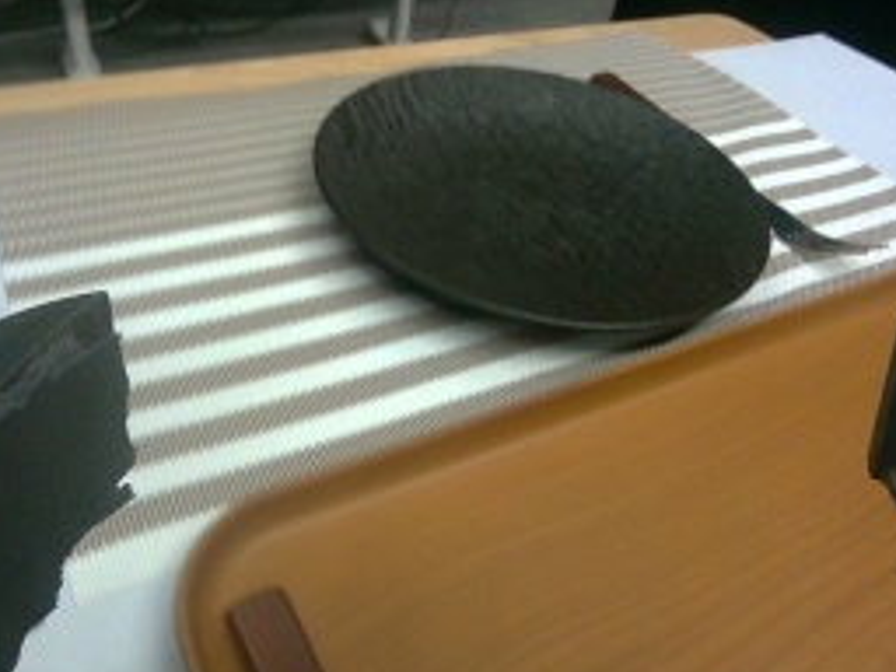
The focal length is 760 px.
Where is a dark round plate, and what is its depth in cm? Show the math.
Location: (523, 190)
Edges: (317, 153), (766, 243)
Span in the image = √((766 − 317)² + (243 − 153)²) = 458 px
Actual span ≈ 20.1 cm
Distance = focal length × actual span ÷ span in the image = 760 × 20.1 ÷ 458 = 33.4 cm
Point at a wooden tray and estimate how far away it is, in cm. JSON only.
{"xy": [635, 551], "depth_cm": 22.9}
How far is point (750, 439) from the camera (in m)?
0.27
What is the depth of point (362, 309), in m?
0.30
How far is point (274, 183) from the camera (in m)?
0.35
